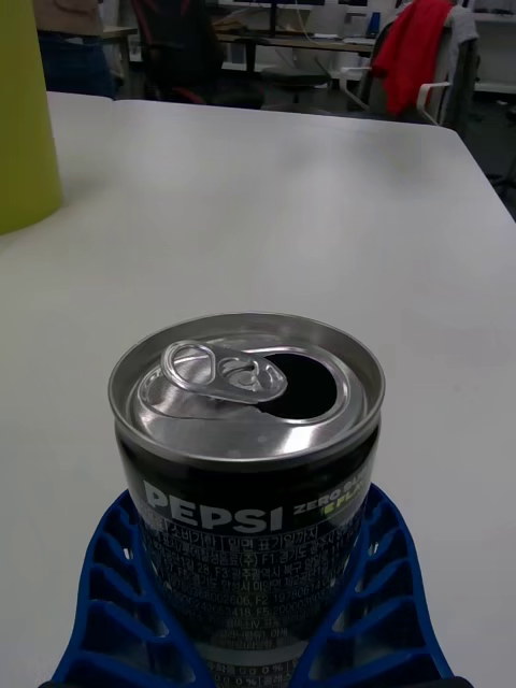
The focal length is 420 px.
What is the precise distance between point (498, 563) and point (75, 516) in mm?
167

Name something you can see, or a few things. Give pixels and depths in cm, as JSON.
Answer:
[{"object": "red jacket", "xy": [413, 48], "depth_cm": 214.1}]

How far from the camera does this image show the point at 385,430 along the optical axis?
0.21 meters

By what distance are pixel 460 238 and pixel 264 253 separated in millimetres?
183

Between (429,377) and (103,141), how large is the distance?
0.53 metres

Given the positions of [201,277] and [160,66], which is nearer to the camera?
[201,277]

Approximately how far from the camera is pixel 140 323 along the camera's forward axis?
267mm

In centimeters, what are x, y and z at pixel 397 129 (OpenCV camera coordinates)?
(22.7, -35.1, 67.8)

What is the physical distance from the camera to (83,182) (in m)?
0.45

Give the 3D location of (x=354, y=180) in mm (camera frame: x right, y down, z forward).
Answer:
(112, -191, 484)

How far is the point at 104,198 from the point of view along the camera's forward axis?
417 millimetres

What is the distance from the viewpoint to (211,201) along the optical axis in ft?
1.38

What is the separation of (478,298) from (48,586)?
1.005 feet

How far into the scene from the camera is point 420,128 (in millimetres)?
691

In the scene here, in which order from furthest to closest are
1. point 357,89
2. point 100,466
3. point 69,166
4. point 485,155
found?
point 485,155 → point 357,89 → point 69,166 → point 100,466

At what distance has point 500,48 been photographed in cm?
447.5

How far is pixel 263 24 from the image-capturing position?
3.23 m

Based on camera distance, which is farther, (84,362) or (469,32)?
(469,32)
